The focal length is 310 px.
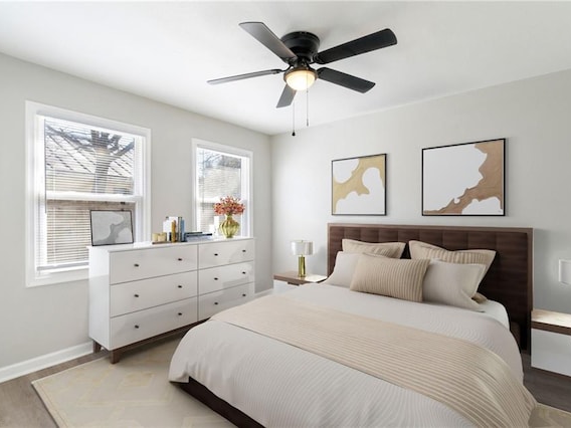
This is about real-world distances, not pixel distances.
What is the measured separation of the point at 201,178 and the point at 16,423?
9.28ft

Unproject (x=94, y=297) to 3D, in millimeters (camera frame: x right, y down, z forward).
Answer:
(-1752, 772, 2813)

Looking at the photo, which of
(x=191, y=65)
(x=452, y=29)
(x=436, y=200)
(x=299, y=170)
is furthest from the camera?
(x=299, y=170)

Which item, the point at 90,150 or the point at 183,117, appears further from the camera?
the point at 183,117

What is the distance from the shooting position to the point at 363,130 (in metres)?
3.95

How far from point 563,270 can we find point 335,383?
222 centimetres

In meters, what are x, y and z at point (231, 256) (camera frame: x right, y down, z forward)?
(-0.65, 0.52, 3.70)

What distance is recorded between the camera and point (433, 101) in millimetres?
3415

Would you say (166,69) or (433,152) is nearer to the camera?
(166,69)

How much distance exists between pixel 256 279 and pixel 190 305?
1.57m

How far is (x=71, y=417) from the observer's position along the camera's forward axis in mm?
1971

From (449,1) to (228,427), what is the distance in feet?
9.57

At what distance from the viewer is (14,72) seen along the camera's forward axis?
8.23ft

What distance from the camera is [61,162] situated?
9.25ft

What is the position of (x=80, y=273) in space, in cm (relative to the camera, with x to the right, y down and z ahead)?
(-193, 56, 289)

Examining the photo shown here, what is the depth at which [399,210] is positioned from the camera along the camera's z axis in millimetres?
3675

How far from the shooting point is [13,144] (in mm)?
2502

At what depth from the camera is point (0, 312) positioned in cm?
243

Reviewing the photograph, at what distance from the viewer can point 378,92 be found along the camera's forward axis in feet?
10.6

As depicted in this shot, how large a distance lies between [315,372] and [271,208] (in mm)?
3540

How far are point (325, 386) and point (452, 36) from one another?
244 cm

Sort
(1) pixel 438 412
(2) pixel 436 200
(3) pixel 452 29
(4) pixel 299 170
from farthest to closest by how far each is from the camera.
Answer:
1. (4) pixel 299 170
2. (2) pixel 436 200
3. (3) pixel 452 29
4. (1) pixel 438 412
